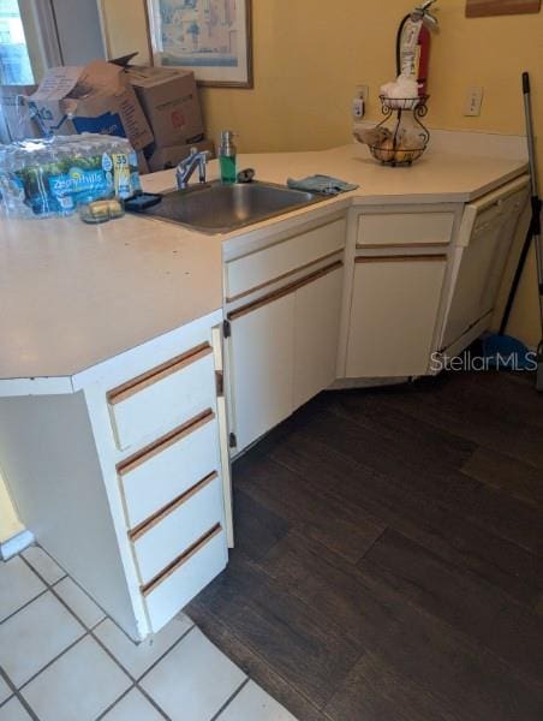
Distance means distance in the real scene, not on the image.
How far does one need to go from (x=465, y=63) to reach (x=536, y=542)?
72.6 inches

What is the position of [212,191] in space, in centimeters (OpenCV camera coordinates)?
(-21, -60, 179)

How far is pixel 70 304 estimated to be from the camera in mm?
936

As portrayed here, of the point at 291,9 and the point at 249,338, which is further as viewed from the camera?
the point at 291,9

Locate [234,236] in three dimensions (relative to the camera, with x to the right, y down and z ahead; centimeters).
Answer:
(-10, -33, 132)

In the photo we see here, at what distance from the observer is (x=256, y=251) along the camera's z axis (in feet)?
4.69

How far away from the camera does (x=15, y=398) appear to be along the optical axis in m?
1.13

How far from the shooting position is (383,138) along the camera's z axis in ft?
6.61

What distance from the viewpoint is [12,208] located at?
4.70 feet

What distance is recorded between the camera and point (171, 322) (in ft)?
2.95

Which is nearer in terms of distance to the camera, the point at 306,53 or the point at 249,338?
the point at 249,338

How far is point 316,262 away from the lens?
168 cm

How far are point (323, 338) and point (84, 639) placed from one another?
1.20m

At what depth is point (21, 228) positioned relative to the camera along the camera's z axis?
4.37ft

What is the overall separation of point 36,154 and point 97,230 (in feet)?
0.95

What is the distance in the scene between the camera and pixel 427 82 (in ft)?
7.09

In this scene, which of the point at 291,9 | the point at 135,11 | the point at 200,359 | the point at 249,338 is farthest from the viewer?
the point at 135,11

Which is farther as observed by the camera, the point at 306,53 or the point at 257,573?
the point at 306,53

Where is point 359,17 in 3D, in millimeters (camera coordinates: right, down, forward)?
(389, -1510, 2201)

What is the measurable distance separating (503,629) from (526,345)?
1.45 m

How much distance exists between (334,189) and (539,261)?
41.1 inches

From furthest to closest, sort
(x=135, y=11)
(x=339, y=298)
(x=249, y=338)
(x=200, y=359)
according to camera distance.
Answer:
(x=135, y=11) > (x=339, y=298) > (x=249, y=338) > (x=200, y=359)

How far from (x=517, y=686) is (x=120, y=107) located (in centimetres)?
280
